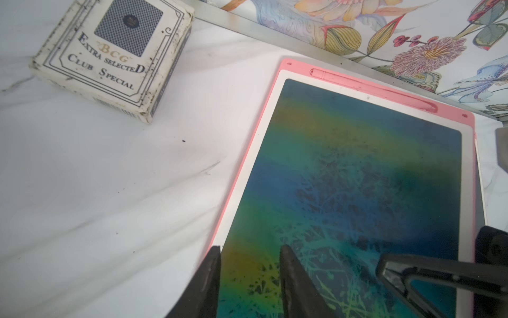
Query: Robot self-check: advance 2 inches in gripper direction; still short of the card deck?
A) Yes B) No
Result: A
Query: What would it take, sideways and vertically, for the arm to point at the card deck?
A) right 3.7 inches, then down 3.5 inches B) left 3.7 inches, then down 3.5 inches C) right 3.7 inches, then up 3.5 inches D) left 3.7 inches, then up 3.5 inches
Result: D
